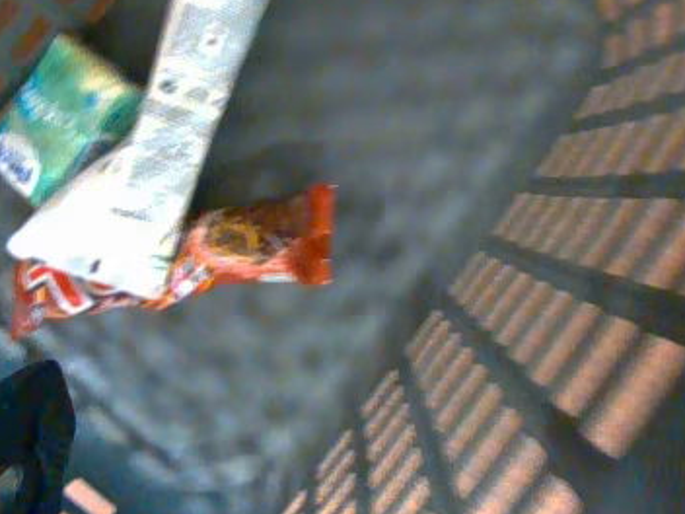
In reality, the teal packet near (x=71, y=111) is 2.0in wide.
